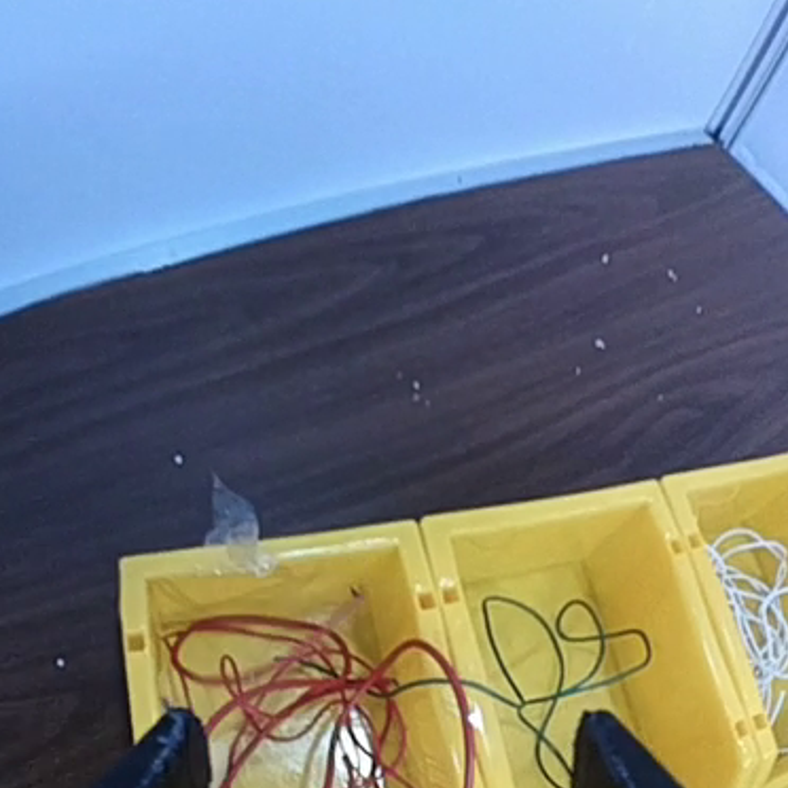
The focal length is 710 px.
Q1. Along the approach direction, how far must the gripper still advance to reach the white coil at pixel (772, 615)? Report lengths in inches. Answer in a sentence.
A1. Only counting the approach direction, the white coil at pixel (772, 615) is forward of the fingertip plane by 8.3 in.

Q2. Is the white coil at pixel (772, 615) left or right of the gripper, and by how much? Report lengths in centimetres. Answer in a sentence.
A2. To line the gripper up with the white coil at pixel (772, 615), it needs to move 22.6 cm to the right.

